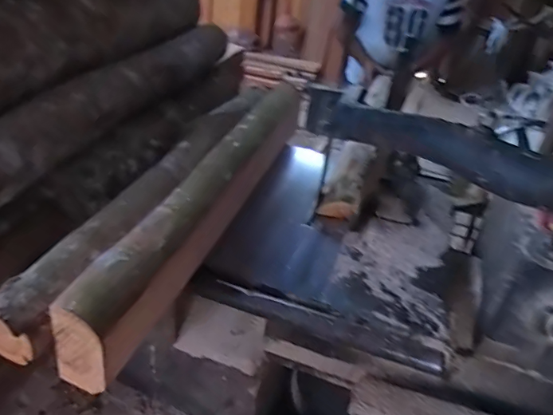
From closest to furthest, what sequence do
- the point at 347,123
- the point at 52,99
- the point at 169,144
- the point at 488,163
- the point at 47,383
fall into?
the point at 488,163 < the point at 347,123 < the point at 52,99 < the point at 169,144 < the point at 47,383

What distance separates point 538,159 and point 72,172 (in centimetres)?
89.5

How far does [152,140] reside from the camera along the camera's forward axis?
3.999ft

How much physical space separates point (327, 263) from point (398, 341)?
240 mm

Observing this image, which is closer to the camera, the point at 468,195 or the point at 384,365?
the point at 384,365

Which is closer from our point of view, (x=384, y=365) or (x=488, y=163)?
(x=488, y=163)

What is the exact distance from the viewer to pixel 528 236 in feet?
2.954

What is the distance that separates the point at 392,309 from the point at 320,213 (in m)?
0.342

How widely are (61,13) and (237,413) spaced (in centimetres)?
120.2

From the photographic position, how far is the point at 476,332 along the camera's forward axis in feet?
3.490

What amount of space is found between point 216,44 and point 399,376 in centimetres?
118.3

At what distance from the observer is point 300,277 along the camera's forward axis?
0.999 m

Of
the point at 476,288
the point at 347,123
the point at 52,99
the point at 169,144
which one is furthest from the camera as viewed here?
the point at 169,144

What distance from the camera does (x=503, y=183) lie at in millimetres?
635

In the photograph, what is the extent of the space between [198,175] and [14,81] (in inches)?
16.30

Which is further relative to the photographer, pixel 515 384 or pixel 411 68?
pixel 411 68

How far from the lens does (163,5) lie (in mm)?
1309

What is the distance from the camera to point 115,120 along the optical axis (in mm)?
1101

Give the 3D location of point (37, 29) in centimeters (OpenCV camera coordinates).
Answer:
(-49.1, -36.4, 91.4)

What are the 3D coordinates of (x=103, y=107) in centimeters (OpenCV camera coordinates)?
(-41.7, -24.2, 107.7)

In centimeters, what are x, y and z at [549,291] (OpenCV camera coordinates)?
(52.9, 16.3, 86.3)

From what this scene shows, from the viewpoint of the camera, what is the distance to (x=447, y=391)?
1.080 meters

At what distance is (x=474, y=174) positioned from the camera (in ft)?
2.163
